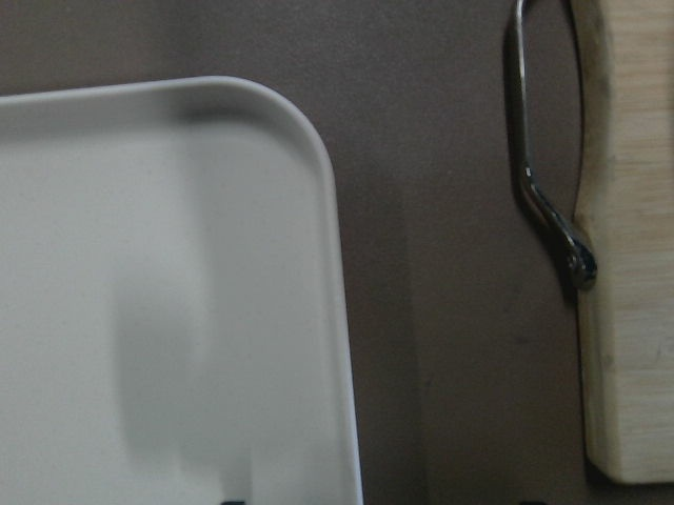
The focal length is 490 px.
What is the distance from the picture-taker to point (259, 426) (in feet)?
0.512

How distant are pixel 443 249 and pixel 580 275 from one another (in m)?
0.040

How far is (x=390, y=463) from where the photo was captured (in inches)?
6.15

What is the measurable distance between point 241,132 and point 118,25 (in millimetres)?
52

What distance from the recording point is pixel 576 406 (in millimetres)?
155

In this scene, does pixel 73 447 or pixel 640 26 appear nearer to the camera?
pixel 640 26

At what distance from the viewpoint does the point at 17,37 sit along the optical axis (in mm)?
155

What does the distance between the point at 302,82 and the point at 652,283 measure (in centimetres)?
12.0

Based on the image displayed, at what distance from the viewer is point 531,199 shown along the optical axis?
0.496ft

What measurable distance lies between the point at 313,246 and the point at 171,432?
75 mm

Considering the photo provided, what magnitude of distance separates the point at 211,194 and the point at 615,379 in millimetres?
133

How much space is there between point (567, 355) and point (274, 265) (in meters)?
0.097

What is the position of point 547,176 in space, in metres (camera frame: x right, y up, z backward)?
(0.065, 0.023, -0.153)

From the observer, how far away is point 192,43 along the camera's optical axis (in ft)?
0.505

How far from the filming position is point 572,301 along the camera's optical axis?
6.07 inches

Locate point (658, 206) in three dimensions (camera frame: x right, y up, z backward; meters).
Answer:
(0.091, 0.013, -0.138)

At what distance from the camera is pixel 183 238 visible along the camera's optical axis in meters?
0.155

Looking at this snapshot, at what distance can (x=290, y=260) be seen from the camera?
15.5cm

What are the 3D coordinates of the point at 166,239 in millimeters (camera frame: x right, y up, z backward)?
(-55, 4, -155)
